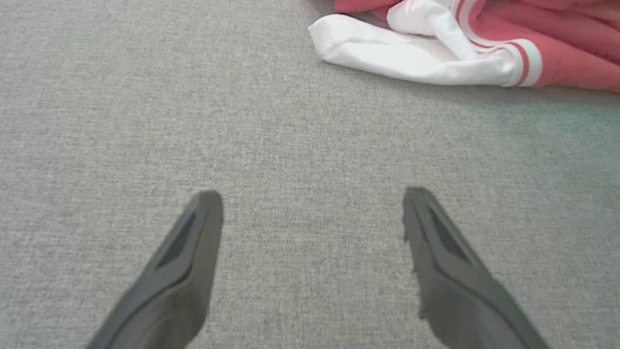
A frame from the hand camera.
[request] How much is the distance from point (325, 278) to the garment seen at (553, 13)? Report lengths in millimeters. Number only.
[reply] 199
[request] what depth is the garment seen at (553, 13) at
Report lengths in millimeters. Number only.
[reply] 248
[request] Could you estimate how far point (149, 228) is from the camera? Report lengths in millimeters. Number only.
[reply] 169
